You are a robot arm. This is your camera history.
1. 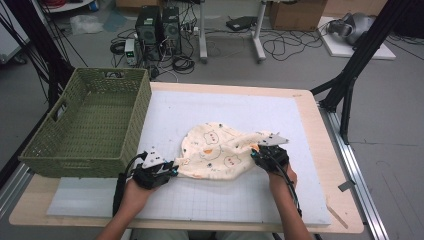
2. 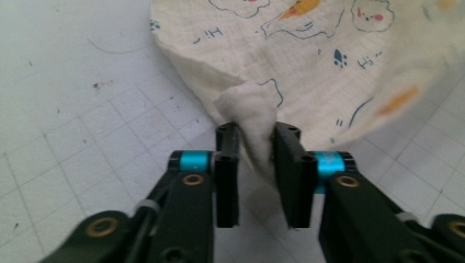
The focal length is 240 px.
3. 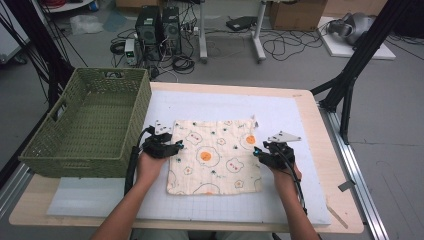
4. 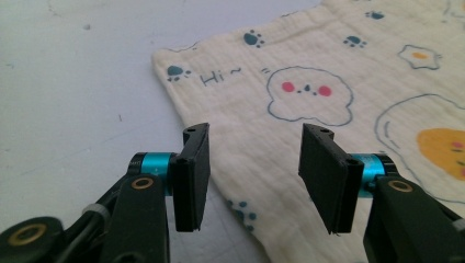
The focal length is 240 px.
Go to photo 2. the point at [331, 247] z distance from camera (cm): 6.8
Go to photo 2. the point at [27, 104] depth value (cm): 14.8
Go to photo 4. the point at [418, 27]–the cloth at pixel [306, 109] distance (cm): 15.2
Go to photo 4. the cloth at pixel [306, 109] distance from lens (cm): 15.1
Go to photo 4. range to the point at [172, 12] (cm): 20.7
